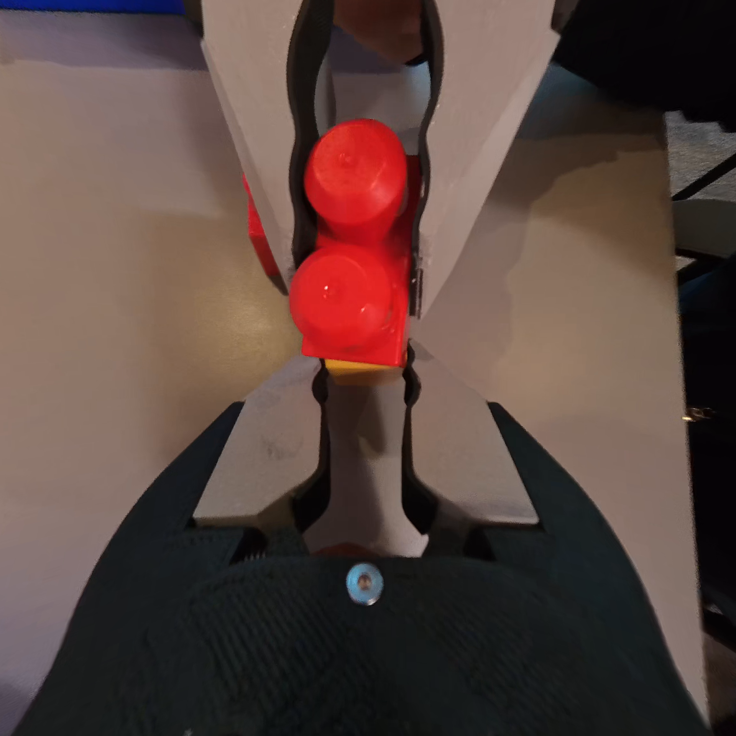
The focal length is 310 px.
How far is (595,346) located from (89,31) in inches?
14.89

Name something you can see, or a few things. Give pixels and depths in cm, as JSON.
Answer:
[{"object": "held red block", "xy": [354, 254], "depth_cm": 7.4}, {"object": "bench", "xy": [119, 279], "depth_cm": 16.9}]

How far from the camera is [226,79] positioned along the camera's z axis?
7.1 centimetres

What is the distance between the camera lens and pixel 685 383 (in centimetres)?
27.8

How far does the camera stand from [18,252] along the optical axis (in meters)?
0.166

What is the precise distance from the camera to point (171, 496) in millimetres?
67

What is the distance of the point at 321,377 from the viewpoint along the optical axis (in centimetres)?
10.7

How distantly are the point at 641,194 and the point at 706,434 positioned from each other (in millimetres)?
202

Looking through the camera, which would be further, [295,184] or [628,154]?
[628,154]

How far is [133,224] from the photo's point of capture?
175 millimetres

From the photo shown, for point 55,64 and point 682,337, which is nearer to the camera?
point 55,64

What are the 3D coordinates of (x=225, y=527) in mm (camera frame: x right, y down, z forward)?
(-29, 32, 62)

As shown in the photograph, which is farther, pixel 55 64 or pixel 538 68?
pixel 55 64

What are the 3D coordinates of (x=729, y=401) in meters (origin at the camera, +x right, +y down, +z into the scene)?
(0.290, 0.027, 0.248)

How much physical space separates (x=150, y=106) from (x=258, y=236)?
14.1 centimetres

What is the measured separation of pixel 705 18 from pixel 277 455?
0.325 metres

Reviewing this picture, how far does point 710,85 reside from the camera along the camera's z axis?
0.207m

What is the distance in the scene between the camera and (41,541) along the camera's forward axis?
14.0 centimetres
